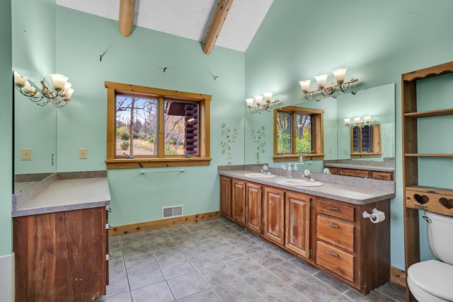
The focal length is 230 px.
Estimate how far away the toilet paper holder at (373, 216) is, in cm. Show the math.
Edge pixels: (363, 210), (383, 221)
True size: about 17.6 cm
Apparent size = sqrt((383 - 363)^2 + (221 - 210)^2) = 23 px
Depth = focal length * true size / apparent size = 230 * 17.6 / 23 = 176.0 cm
